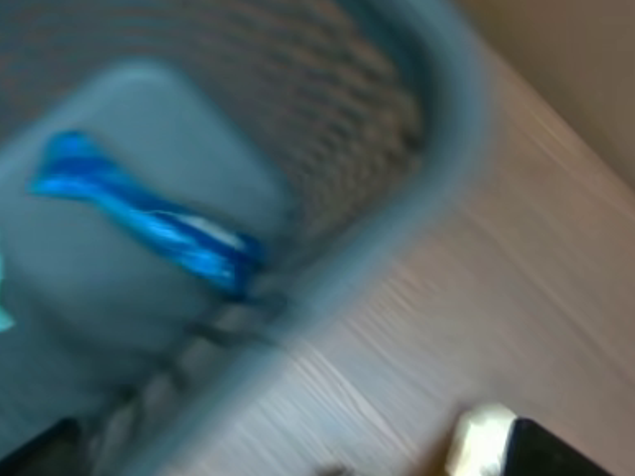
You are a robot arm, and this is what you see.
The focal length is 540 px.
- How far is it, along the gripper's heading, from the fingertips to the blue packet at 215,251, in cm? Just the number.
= 32.8
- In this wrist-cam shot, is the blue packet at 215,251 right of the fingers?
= no
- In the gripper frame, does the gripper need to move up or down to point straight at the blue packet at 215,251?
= down
